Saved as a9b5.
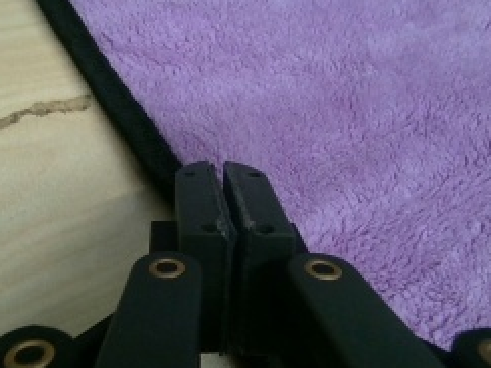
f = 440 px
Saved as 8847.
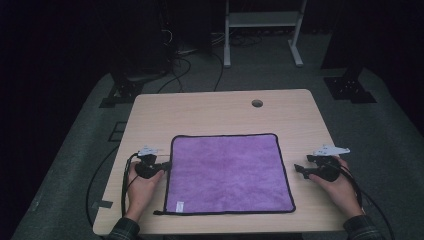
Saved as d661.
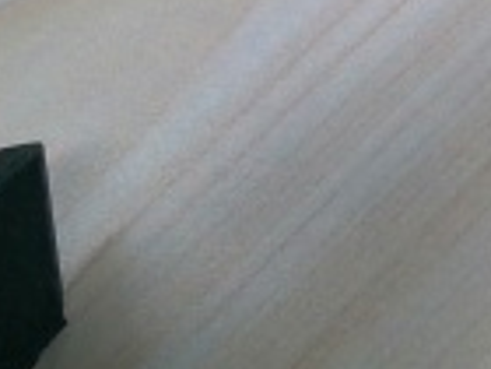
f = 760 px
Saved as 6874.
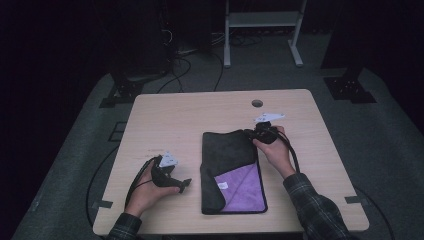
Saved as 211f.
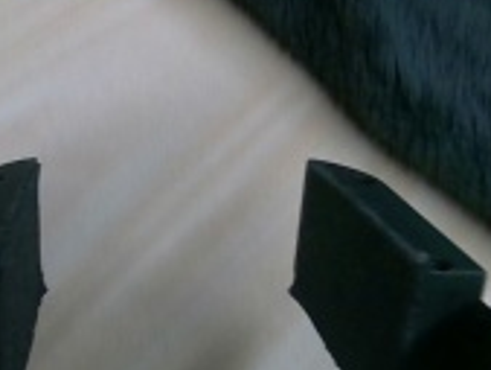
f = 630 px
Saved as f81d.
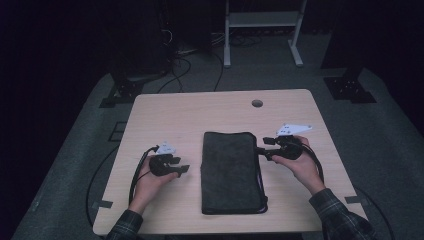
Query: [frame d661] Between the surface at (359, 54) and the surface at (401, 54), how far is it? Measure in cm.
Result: 0.6 centimetres
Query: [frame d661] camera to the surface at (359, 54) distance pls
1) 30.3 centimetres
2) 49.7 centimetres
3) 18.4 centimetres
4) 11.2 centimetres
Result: 4) 11.2 centimetres
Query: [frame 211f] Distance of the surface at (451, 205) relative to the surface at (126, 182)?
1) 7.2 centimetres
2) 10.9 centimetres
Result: 1) 7.2 centimetres
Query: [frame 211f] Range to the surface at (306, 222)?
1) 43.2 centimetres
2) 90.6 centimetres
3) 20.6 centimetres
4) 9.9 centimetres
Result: 4) 9.9 centimetres
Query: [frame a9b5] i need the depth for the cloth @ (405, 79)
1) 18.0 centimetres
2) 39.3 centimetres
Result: 1) 18.0 centimetres
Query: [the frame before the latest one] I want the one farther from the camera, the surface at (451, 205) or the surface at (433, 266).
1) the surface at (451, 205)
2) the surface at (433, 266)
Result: 1) the surface at (451, 205)
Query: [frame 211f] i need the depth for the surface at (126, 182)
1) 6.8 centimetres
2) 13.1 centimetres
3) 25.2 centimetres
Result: 2) 13.1 centimetres
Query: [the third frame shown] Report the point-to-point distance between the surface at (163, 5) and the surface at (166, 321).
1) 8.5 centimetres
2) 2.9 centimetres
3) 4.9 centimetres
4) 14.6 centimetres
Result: 3) 4.9 centimetres
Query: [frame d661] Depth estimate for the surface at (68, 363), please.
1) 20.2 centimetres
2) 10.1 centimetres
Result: 2) 10.1 centimetres
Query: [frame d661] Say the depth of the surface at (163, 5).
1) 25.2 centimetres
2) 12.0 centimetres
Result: 2) 12.0 centimetres
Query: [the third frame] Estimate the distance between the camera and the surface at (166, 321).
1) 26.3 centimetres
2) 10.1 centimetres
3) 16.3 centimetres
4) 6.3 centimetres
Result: 2) 10.1 centimetres
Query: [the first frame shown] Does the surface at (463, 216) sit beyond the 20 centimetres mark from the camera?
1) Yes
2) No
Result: 2) No
